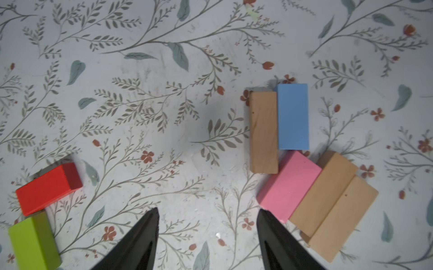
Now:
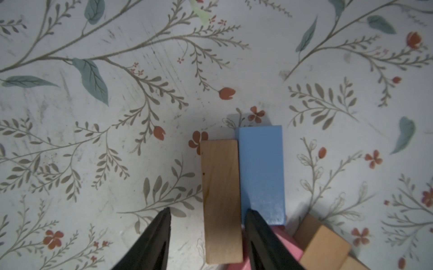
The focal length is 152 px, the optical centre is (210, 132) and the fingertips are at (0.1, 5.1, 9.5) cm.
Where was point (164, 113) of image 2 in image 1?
[225, 77]
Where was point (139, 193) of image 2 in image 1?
[205, 129]
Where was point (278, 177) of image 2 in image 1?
[304, 117]
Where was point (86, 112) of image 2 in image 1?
[173, 76]
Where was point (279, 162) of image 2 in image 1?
[305, 108]
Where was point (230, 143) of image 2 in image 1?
[272, 93]
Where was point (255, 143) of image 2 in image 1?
[289, 94]
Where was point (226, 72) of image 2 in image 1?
[268, 52]
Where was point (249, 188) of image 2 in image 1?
[284, 124]
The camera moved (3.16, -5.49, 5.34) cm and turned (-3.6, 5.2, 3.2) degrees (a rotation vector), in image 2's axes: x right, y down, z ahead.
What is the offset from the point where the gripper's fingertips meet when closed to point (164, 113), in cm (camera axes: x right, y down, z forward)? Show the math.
Same point in image 1: (225, 77)
Lens distortion: small, but non-square pixels can throw off triangulation
Estimated depth ≈ 11.3 cm
Right of the camera = (x - centre x) × depth / focal length = (164 - 210) × 11.3 / 152 = -3.4 cm
Down from the camera = (y - centre y) × depth / focal length = (113 - 132) × 11.3 / 152 = -1.4 cm
From the fingertips = (right, down, depth) - fingertips = (-3.4, -1.4, 11.3) - (0.1, 5.1, 9.5) = (-3.5, -6.5, 1.8) cm
Between the fingers? no
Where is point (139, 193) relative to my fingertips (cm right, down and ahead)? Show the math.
Same point in image 1: (205, 129)
Lens distortion: small
With the camera's turn undone = (205, 129) rotated by (3.6, -5.2, -3.2) degrees = (191, 120)
Parallax in y = 120 - 193 = -73 px
Pixels from centre = 120 - 132 = -12 px
Depth = (focal length × move down - pixels from centre × move ahead) / parallax = (152 × (-5.49) - (-12) × 5.34) / (-73) = (-834.48 - (-64.08)) / (-73) = -770.4 / (-73) = 10.6 cm
Right of the camera ≈ -4.9 cm
Down from the camera ≈ 4.0 cm
From the fingertips = (right, down, depth) - fingertips = (-4.9, 4.0, 10.6) - (0.1, 5.1, 9.5) = (-5.0, -1.1, 1.1) cm
Between the fingers? maybe
